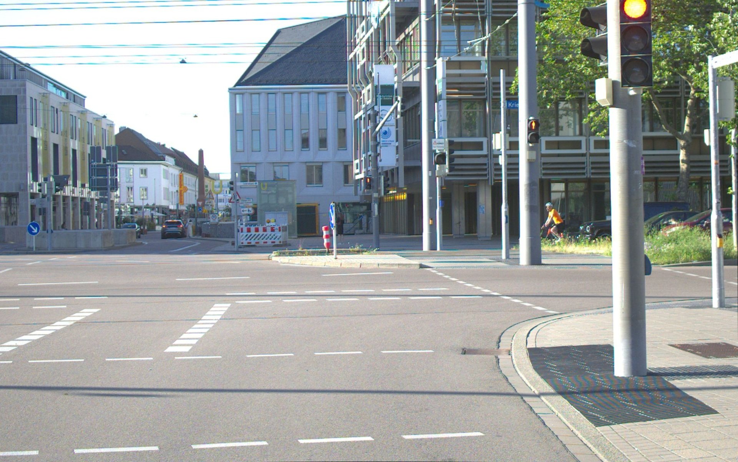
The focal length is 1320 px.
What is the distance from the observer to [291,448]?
27.2 feet

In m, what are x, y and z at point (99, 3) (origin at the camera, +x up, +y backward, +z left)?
(5.65, -33.66, 6.82)

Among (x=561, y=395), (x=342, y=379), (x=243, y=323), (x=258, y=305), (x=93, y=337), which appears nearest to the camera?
(x=561, y=395)

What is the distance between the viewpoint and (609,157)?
218 ft

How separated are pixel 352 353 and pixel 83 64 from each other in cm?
2487

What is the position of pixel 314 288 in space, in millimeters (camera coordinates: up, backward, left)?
(-1101, -23650, 928)

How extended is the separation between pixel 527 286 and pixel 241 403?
14003mm

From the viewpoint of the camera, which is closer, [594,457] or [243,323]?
[594,457]

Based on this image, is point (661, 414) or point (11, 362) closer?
point (661, 414)

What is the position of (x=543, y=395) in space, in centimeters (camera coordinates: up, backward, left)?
(-137, -1074, -144)

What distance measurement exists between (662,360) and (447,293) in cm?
977

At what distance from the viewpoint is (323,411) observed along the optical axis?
9660mm

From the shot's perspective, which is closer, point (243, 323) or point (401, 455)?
point (401, 455)

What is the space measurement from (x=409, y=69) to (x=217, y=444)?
59.3 m

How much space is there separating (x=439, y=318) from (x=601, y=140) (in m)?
50.0

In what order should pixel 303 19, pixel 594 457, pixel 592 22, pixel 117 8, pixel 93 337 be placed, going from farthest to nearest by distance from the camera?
pixel 592 22, pixel 303 19, pixel 117 8, pixel 93 337, pixel 594 457

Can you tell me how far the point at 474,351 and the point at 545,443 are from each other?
17.3 feet

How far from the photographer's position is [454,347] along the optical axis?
14056 mm

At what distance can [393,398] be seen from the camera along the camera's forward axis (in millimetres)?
10354

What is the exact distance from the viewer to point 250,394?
10.6 meters

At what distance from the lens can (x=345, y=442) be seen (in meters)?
8.44

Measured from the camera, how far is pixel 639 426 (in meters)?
9.01

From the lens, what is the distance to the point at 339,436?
8597 millimetres
